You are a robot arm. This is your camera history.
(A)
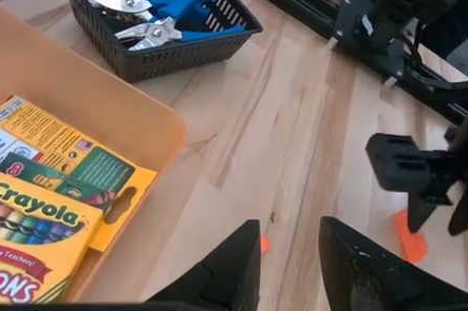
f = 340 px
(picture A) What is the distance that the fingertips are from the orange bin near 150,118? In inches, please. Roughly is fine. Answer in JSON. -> {"answer_in": 7}
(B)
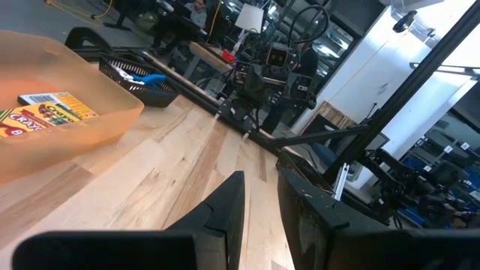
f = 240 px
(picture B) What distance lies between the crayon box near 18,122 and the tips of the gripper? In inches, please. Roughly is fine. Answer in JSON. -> {"answer_in": 13}
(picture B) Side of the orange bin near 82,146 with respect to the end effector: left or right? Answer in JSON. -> {"answer": "left"}
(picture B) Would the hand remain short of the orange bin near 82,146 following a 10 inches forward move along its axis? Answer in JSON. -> {"answer": false}
